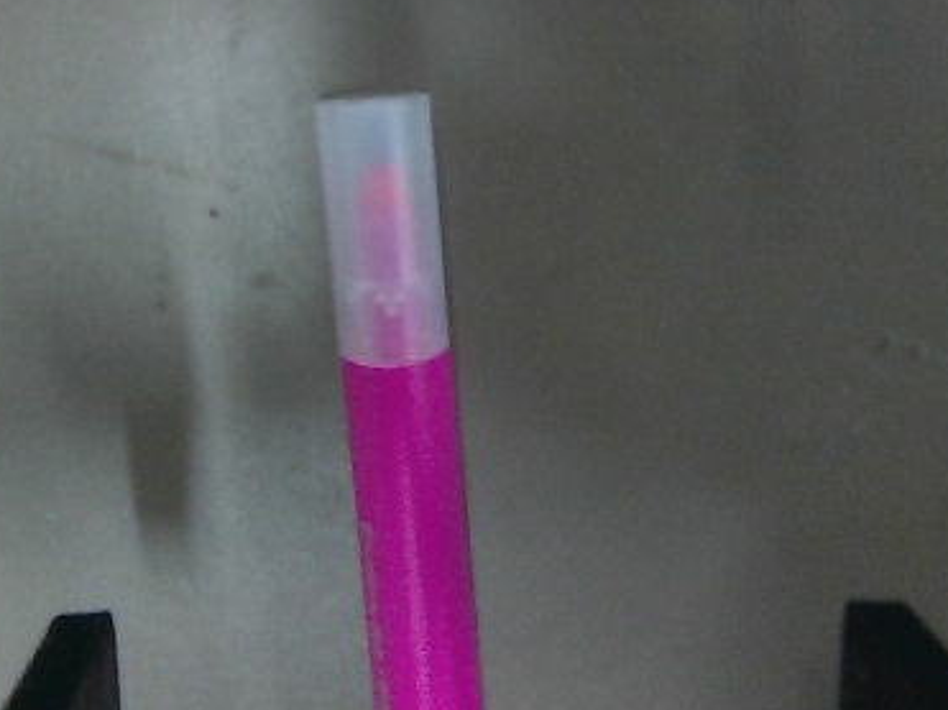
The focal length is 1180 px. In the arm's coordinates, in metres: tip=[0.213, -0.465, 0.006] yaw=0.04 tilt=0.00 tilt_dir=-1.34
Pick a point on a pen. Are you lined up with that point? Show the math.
Pen: at (415, 537)
Spot straight below the gripper: (465, 592)
Gap right in the picture ≈ -0.008 m
Gap up in the picture ≈ 0.009 m
Picture right, in the arm's axes = (cos(yaw), sin(yaw)) = (cos(0.04), sin(0.04)) = (0.999, 0.040)
Picture up, in the arm's axes = (-sin(yaw), cos(yaw)) = (-0.040, 0.999)
Move = gap right × picture right + gap up × picture up = -0.008 × (0.999, 0.040) + 0.009 × (-0.040, 0.999) = (-0.008, 0.009) m
New position = tip + move = (0.213, -0.465) + (-0.008, 0.009) = (0.205, -0.456) m
Length of the move = √((-0.008)² + 0.009²) = 0.012 m
Lined up (within 0.02 m)? 0.012 < 0.02, so yes
